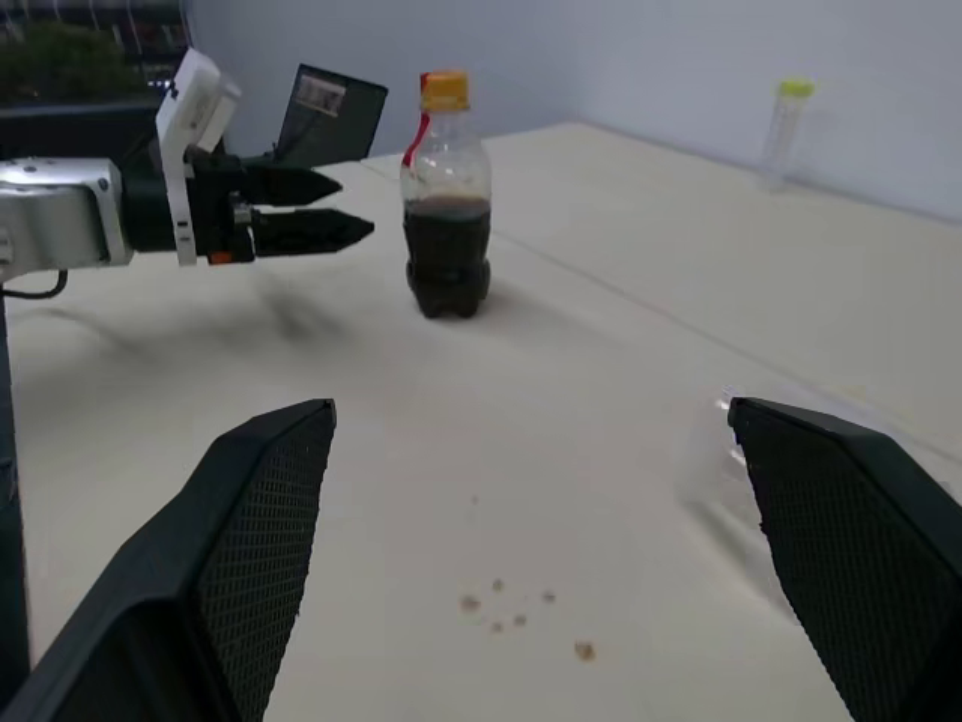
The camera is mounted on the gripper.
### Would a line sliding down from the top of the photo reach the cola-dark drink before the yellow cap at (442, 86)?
no

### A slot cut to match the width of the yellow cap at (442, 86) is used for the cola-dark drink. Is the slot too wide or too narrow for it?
too narrow

